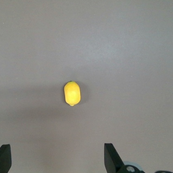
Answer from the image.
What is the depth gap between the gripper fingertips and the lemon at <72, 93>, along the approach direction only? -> 0.390 metres
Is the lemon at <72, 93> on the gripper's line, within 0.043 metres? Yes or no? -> Yes
